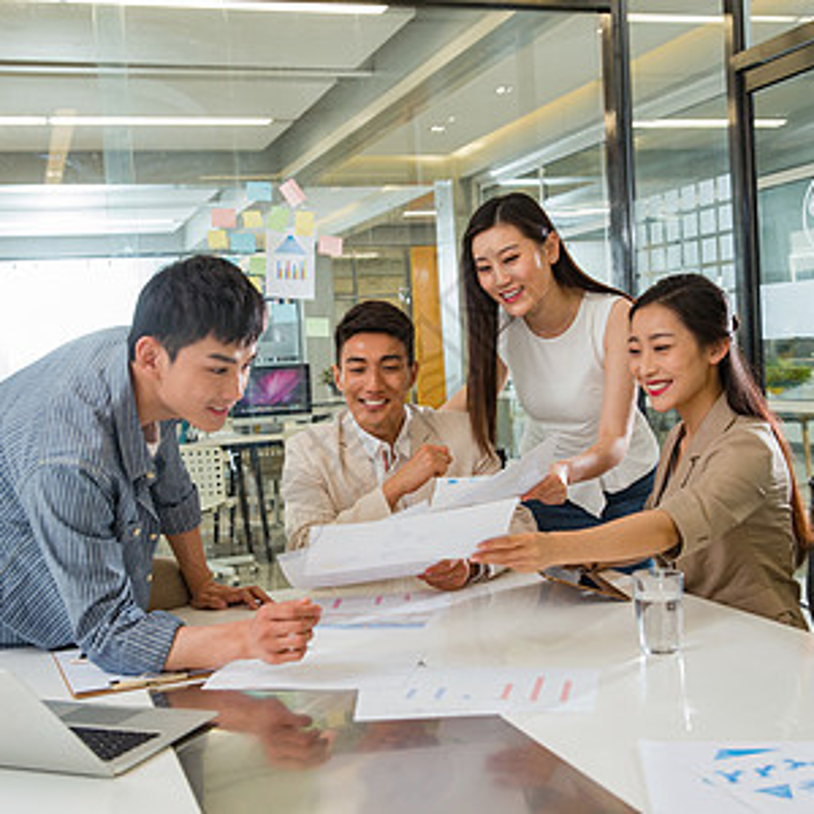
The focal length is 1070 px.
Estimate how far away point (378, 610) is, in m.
1.778
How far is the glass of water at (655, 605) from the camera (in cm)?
143.9
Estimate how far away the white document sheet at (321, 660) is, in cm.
144.7
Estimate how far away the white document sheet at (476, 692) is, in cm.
129.5
